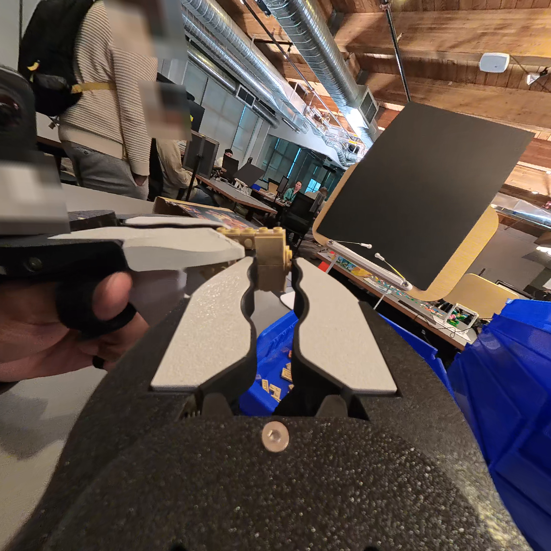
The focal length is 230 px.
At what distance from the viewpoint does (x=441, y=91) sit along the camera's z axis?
3616 mm

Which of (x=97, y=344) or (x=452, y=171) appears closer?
(x=97, y=344)

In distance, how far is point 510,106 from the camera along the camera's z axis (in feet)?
10.340

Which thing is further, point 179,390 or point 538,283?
point 538,283

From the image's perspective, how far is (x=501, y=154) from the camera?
49.8 centimetres

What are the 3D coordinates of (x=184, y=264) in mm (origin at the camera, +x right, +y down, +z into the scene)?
(-45, -6, 114)

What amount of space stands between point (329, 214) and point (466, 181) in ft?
0.967

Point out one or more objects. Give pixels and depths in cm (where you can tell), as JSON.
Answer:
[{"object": "blue bin", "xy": [274, 343]}, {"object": "black board", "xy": [417, 193], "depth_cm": 52.8}]

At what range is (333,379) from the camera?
66mm

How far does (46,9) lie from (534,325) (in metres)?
1.681

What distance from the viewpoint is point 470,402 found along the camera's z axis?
0.947ft

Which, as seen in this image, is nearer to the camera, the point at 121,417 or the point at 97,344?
the point at 121,417

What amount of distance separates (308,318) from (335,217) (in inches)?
21.55

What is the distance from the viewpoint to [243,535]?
0.038 metres

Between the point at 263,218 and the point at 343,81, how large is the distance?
2509 millimetres

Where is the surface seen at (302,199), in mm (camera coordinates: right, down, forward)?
(452, -1284, 3894)

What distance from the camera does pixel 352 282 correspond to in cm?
186.6

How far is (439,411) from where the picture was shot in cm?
5.9
